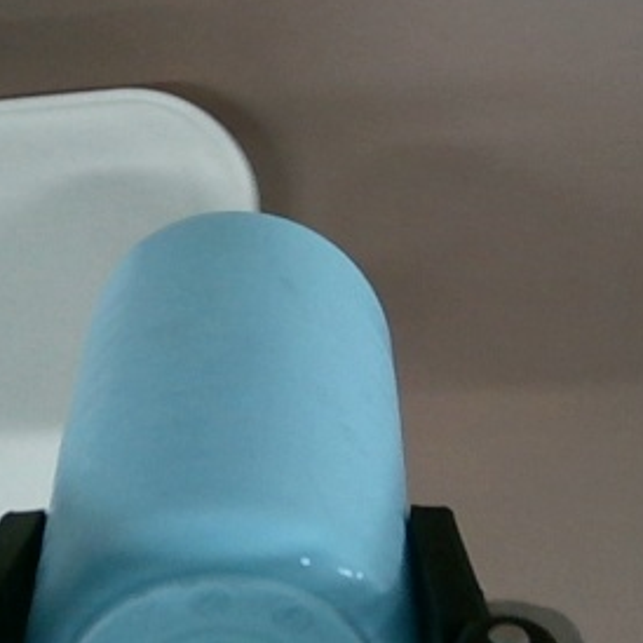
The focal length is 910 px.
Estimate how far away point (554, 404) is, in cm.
29.8
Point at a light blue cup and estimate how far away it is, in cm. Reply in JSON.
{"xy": [224, 454], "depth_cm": 13.3}
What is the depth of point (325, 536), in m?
0.125
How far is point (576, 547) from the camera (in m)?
0.317
